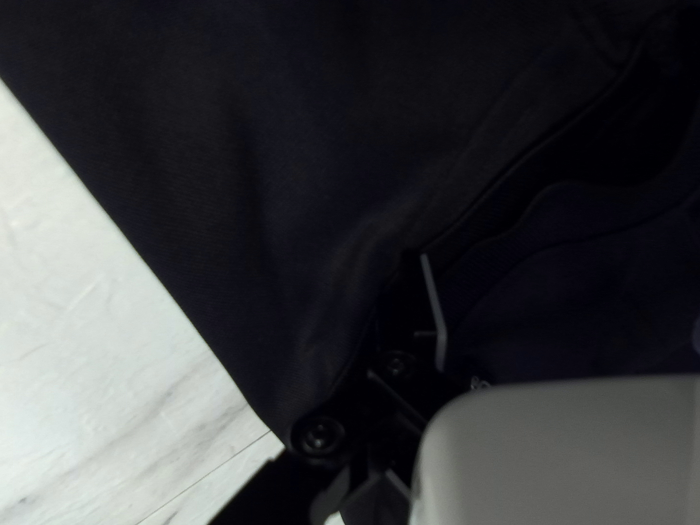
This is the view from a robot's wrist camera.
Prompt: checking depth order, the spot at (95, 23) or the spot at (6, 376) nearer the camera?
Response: The spot at (95, 23)

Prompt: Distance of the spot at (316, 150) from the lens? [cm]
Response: ~13.8 cm

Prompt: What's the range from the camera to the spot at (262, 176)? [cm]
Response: ~13.5 cm

